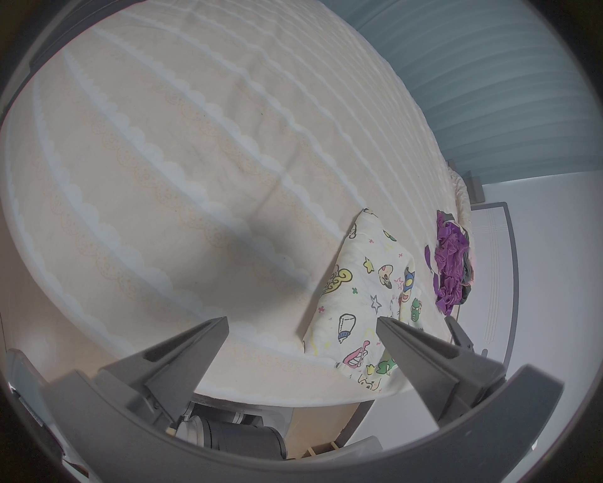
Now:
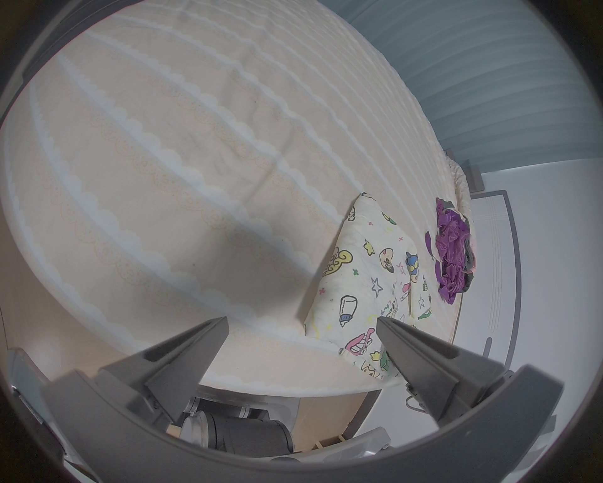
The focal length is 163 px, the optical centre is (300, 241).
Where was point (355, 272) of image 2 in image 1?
[355, 290]
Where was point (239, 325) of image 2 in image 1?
[239, 341]
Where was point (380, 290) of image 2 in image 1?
[379, 307]
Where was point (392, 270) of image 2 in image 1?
[390, 286]
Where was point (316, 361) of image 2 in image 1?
[313, 374]
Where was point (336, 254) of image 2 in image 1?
[336, 273]
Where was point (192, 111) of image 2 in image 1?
[197, 122]
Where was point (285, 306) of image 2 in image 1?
[285, 323]
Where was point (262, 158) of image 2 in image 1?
[266, 174]
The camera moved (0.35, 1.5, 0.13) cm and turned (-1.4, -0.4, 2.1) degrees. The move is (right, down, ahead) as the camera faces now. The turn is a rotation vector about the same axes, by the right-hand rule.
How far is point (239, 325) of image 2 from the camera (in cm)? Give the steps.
In image 1: (239, 341)
Lens distortion: too large to triangulate
Depth ≈ 13.7 cm
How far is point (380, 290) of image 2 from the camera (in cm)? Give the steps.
In image 1: (379, 307)
Lens distortion: too large to triangulate
Depth ≈ 18.5 cm
